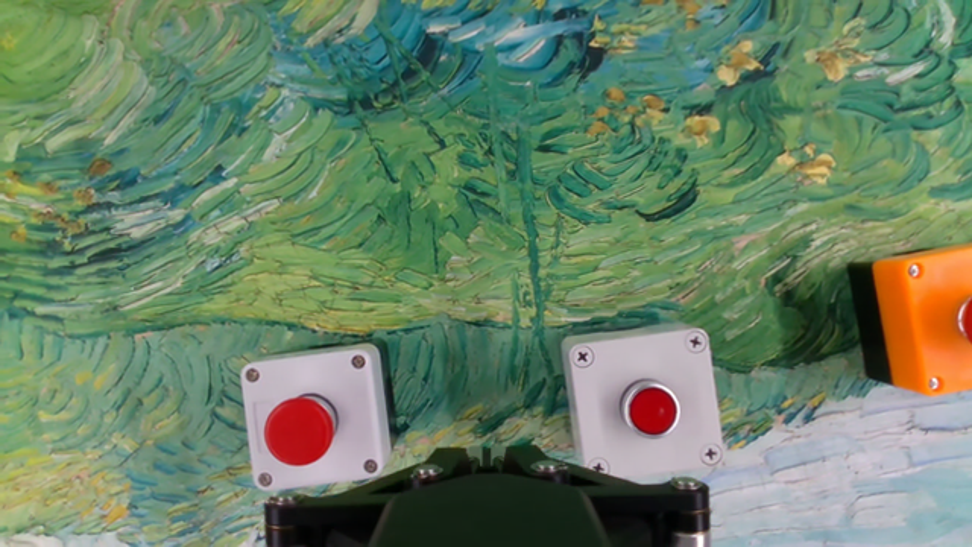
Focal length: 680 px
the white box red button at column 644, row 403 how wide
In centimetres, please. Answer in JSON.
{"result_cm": 7.7}
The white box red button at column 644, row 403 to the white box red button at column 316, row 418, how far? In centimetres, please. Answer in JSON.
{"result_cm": 16.7}
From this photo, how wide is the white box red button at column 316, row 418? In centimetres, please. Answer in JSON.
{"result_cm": 7.7}
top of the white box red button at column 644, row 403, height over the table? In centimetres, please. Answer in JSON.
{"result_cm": 9.5}
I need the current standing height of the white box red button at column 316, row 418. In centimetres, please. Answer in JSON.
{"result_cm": 9.6}
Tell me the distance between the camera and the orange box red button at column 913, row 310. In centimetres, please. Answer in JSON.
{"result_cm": 38.1}
